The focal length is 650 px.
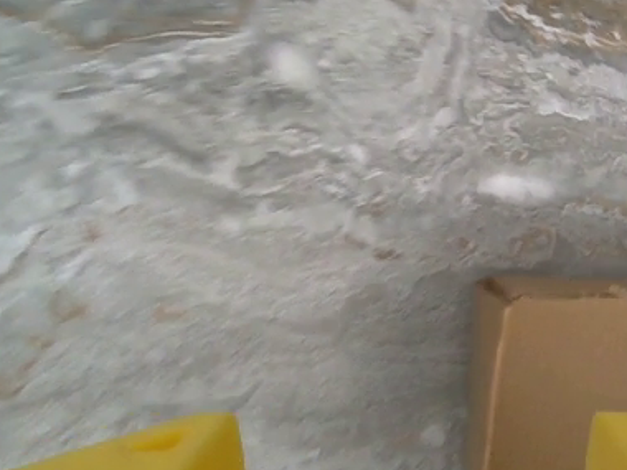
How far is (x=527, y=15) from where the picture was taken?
270mm

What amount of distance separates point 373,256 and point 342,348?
0.139ft

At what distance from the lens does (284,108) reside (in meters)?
0.282

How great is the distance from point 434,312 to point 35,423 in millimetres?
178

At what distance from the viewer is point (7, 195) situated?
0.971ft

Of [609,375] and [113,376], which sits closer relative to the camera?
[609,375]

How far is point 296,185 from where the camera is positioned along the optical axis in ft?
0.929

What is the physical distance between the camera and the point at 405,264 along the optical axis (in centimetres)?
28.0

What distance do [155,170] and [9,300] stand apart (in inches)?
3.30

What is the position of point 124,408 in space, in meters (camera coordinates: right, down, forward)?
(-0.080, 0.074, 0.295)

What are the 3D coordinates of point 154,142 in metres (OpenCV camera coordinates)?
(-0.067, -0.040, 0.289)

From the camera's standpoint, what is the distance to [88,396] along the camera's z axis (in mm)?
296

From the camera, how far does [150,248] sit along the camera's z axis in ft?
0.954

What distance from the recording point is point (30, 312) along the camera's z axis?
0.975 ft

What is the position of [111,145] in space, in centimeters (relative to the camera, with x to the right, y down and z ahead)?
(-8.6, -3.9, 29.1)

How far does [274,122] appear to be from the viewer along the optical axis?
28.3cm

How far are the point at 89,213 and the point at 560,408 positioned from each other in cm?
21.8

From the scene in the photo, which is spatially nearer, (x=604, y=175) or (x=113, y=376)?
(x=604, y=175)

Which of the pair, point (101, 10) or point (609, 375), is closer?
point (609, 375)

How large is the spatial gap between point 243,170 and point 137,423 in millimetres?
118

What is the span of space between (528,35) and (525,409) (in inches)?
6.39
